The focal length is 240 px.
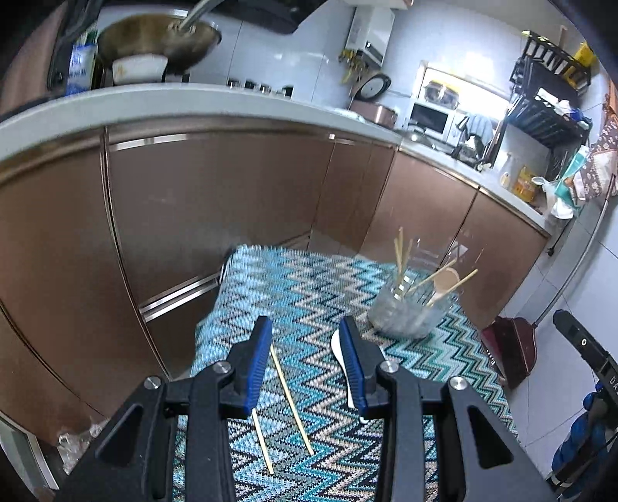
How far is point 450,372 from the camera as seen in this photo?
0.361 meters

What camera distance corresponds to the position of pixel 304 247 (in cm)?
80.2

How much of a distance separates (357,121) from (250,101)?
1.334 feet

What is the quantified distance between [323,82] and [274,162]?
3.571 feet

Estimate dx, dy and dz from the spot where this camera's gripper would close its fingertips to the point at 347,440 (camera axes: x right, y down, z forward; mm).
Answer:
(55, 205, 117)

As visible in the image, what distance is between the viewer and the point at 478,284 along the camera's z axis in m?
0.986

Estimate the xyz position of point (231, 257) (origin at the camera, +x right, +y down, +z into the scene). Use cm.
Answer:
(-16.8, -0.7, 51.8)

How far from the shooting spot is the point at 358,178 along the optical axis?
0.856 meters

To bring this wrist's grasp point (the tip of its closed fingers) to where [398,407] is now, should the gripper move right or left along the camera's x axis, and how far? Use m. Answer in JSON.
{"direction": "right", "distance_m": 0.027}

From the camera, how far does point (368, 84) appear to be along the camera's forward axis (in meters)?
1.213

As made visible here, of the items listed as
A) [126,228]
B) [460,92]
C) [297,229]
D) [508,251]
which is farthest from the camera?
[460,92]

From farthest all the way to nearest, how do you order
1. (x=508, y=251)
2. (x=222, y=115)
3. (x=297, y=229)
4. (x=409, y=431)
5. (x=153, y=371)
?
(x=508, y=251), (x=297, y=229), (x=153, y=371), (x=222, y=115), (x=409, y=431)

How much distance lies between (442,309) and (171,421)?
43.4 centimetres

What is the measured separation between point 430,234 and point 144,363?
126.4 centimetres

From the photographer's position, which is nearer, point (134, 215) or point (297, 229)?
point (134, 215)

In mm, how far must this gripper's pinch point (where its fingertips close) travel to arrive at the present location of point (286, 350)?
248

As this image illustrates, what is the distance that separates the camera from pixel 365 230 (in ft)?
4.152

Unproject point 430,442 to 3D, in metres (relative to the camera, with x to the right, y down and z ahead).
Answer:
(0.190, 0.276, 0.243)

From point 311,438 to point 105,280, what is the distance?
1.288ft

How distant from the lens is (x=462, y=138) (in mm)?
1070

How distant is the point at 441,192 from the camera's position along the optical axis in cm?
97.3

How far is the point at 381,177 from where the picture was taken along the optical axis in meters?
1.050

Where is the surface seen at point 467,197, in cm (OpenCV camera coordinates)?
(75.5, -29.4, 89.7)

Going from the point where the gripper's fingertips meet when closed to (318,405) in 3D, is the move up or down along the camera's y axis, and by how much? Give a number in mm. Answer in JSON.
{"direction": "down", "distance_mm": 168}

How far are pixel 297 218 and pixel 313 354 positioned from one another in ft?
1.377

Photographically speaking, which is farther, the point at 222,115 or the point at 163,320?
the point at 163,320

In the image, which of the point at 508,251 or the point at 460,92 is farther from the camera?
the point at 460,92
